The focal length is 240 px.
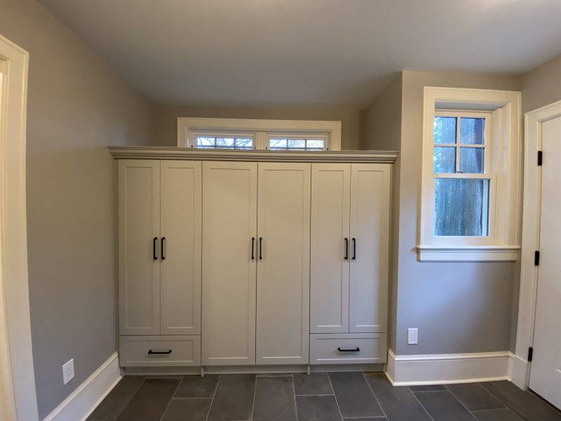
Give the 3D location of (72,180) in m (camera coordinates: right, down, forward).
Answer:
(-1.29, -0.18, 1.49)

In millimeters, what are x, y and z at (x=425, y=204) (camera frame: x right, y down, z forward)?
(1138, -47, 1882)

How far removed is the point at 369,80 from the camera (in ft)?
6.54

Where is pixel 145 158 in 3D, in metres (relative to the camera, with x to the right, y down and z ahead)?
(-1.07, -0.41, 1.90)

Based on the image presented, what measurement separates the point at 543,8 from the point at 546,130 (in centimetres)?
87

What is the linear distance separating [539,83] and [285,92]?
193 centimetres

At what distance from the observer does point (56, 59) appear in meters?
1.37

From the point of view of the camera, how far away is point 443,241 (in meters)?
1.94

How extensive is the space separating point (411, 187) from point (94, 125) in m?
2.38

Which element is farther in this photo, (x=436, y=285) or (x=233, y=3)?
(x=436, y=285)

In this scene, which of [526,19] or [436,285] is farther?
[436,285]

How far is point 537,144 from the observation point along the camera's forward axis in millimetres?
1779

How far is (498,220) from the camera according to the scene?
1.96 m

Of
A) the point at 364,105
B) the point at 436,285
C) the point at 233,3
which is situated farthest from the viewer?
the point at 364,105

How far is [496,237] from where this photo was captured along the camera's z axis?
1968mm

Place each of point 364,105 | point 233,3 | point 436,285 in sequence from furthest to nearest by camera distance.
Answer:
1. point 364,105
2. point 436,285
3. point 233,3

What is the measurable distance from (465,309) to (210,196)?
7.39 ft

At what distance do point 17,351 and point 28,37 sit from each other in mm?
1551

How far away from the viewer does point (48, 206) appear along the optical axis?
4.34ft

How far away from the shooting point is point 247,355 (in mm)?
1982

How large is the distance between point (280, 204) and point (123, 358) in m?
1.78

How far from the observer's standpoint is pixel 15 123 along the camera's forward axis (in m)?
1.13

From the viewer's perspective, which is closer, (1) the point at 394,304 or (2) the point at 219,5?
(2) the point at 219,5
